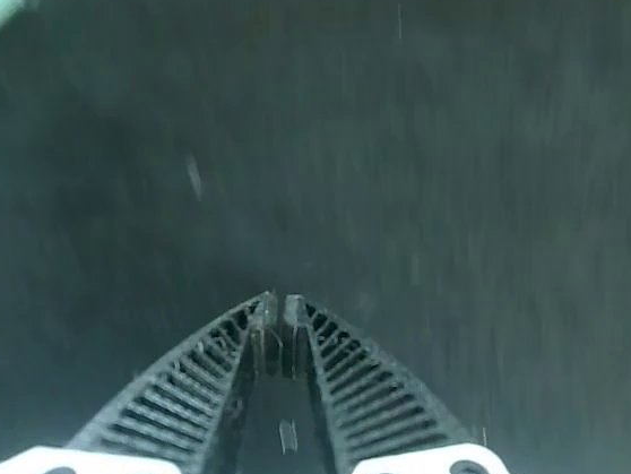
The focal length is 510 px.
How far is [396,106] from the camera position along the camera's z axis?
0.174m

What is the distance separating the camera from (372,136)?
0.566ft

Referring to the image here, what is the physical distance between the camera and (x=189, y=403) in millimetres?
95

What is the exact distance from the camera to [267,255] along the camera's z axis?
0.165 m

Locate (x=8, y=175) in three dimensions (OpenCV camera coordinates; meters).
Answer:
(-0.109, -0.022, 0.181)

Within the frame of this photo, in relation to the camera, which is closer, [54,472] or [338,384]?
[54,472]

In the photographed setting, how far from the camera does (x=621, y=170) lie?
16.2 centimetres

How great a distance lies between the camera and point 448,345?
15.4 centimetres

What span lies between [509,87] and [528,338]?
83 millimetres

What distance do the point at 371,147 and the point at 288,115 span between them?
1.22 inches

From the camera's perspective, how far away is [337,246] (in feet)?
0.536

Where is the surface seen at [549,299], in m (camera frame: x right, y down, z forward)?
(0.070, 0.019, 0.155)

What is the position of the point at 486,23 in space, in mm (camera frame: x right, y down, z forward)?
(60, -75, 179)

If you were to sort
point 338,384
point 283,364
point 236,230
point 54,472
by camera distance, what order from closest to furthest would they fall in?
point 54,472 < point 338,384 < point 283,364 < point 236,230

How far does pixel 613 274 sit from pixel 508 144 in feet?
0.167

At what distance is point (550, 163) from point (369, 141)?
58 millimetres

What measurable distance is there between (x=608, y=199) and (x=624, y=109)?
0.105 ft

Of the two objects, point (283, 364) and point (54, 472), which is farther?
point (283, 364)

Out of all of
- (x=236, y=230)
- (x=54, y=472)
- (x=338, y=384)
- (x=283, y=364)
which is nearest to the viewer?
(x=54, y=472)

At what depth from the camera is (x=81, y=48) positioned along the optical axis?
0.632 feet

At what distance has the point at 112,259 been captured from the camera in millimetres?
169

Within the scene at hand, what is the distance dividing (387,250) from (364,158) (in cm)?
3.2
